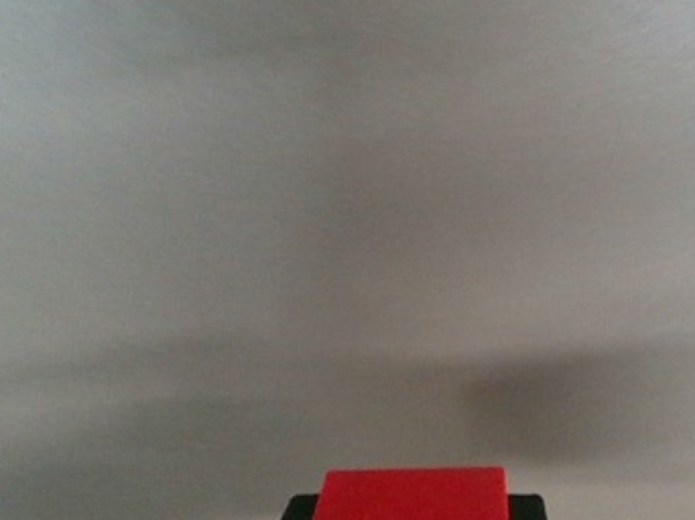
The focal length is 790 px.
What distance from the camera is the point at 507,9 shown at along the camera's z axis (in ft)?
0.525

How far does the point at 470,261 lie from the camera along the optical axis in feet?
0.602

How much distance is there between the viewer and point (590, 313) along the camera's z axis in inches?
7.19

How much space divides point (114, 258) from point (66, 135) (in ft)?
0.102

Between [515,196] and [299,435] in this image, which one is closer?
[515,196]

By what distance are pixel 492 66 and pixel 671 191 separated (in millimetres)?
49

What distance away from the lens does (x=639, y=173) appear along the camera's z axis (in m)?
0.168

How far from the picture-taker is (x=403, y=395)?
0.660 feet

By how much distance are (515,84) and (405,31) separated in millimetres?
26

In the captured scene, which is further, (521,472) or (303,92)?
(521,472)

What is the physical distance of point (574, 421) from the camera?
0.195 meters

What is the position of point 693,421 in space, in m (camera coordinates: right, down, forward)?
(0.087, 0.041, 0.188)

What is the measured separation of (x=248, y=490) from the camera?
221 mm

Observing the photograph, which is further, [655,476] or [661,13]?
[655,476]

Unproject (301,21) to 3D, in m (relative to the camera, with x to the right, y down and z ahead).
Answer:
(-0.009, -0.051, 0.169)

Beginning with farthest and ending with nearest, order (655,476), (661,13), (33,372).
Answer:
(33,372), (655,476), (661,13)

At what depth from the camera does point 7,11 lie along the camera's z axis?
0.594 ft

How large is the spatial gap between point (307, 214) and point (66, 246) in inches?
2.39

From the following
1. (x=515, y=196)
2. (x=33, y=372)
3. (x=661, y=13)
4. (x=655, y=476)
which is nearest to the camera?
(x=661, y=13)

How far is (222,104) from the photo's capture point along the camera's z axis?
18.0 centimetres

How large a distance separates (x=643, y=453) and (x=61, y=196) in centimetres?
15.6

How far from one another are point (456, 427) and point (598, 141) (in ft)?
0.271

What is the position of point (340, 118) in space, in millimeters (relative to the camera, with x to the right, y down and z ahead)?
(-1, -31, 176)
